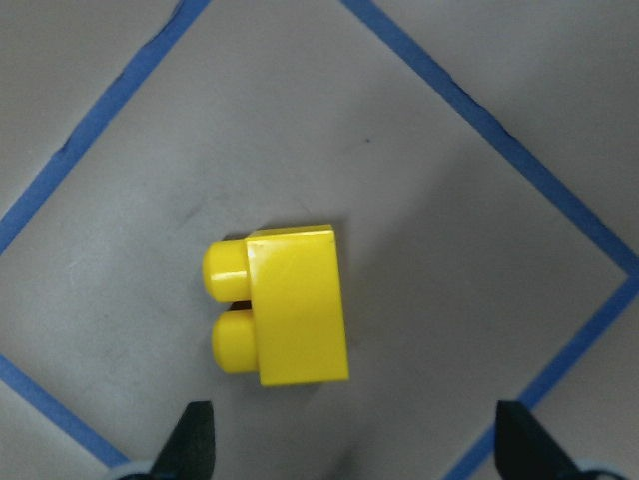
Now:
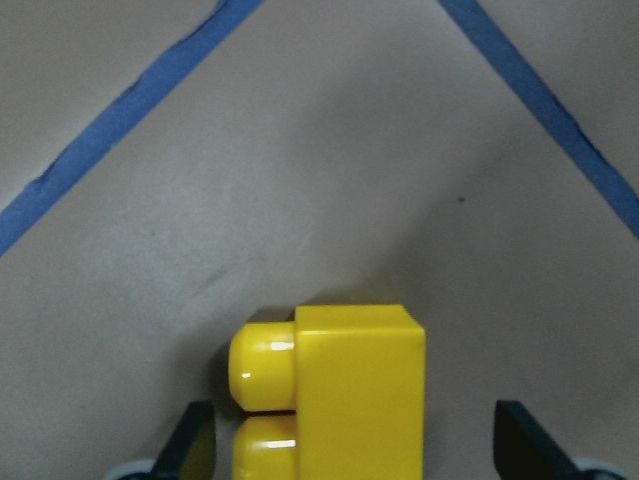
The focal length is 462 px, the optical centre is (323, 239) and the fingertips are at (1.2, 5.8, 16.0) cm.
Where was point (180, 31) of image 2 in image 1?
[149, 34]
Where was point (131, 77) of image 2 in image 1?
[118, 70]
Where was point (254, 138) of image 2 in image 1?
[210, 107]
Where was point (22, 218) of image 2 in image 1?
[51, 179]
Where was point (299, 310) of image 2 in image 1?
[253, 232]
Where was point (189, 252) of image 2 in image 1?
[171, 196]
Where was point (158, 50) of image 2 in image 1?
[135, 49]
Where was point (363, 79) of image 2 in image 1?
[286, 57]
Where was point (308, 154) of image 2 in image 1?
[251, 116]
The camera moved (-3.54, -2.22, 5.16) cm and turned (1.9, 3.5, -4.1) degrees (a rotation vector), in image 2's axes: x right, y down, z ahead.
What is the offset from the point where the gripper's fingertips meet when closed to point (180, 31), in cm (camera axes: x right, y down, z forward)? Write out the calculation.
Match in image 1: (149, 34)
Lens distortion: small
Without the rotation = (149, 34) rotated by (-1.9, -3.5, 4.1) degrees = (134, 34)
Parallax in x = 134 - 180 = -46 px
Pixels from centre = 134 - 323 = -189 px
Depth = (focal length × move right - pixels from centre × move ahead) / parallax = (462 × (-3.54) - (-189) × 5.16) / (-46) = (-1635.48 - (-975.24)) / (-46) = -660.24 / (-46) = 14.4 cm
Right of the camera = (x - centre x) × depth / focal length = (180 - 323) × 14.4 / 462 = -4.5 cm
Down from the camera = (y - centre y) × depth / focal length = (31 - 239) × 14.4 / 462 = -6.5 cm
Offset = (right, down, depth) - fingertips = (-4.5, -6.5, 14.4) - (1.2, 5.8, 16.0) = (-5.7, -12.3, -1.6) cm
Between the fingers? no
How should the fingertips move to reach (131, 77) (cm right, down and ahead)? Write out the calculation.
Match in image 1: (118, 70)
Lens distortion: small
Without the rotation = (118, 70) rotated by (-1.9, -3.5, 4.1) degrees = (98, 67)
Parallax in x = 98 - 131 = -33 px
Pixels from centre = 98 - 323 = -225 px
Depth = (focal length × move right - pixels from centre × move ahead) / parallax = (462 × (-3.54) - (-225) × 5.16) / (-33) = (-1635.48 - (-1161)) / (-33) = -474.48 / (-33) = 14.4 cm
Right of the camera = (x - centre x) × depth / focal length = (131 - 323) × 14.4 / 462 = -6.0 cm
Down from the camera = (y - centre y) × depth / focal length = (77 - 239) × 14.4 / 462 = -5.0 cm
Offset = (right, down, depth) - fingertips = (-6.0, -5.0, 14.4) - (1.2, 5.8, 16.0) = (-7.2, -10.8, -1.6) cm
Between the fingers? no
